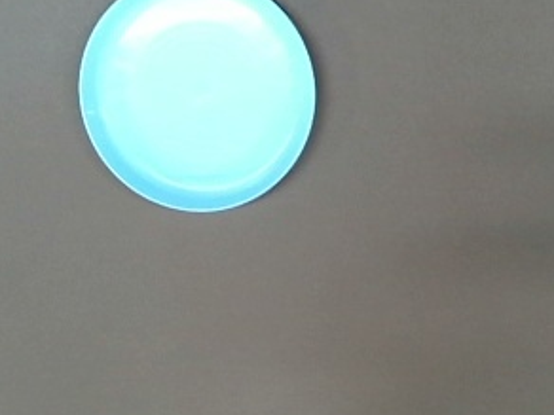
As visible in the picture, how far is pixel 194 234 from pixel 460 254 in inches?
8.63

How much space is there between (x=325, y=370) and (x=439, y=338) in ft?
0.331

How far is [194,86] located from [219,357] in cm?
23.2

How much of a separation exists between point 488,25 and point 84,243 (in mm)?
373

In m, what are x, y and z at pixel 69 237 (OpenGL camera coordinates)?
(-0.173, -0.025, -0.630)

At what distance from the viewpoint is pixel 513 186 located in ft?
1.889

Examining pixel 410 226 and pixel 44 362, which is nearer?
pixel 410 226

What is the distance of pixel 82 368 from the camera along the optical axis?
0.657 metres

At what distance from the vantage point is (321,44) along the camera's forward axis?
569 mm

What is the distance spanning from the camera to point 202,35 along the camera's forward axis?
22.48 inches

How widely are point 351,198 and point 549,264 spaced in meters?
0.170

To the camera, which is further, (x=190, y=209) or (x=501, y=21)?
(x=190, y=209)

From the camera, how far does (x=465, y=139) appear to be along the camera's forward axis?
572mm

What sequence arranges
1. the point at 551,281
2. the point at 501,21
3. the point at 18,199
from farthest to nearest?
the point at 18,199 > the point at 551,281 > the point at 501,21

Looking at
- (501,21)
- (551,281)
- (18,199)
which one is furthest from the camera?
(18,199)

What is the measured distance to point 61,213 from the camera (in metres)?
0.626

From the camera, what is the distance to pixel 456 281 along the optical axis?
1.964 feet

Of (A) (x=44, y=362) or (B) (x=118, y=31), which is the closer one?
(B) (x=118, y=31)

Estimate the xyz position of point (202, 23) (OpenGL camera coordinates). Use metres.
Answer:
(-0.057, 0.142, -0.569)

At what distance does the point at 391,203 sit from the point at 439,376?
156 mm

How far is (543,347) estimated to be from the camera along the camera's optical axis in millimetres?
602

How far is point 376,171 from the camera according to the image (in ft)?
1.923

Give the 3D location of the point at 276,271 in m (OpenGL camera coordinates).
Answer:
(0.000, -0.054, -0.615)
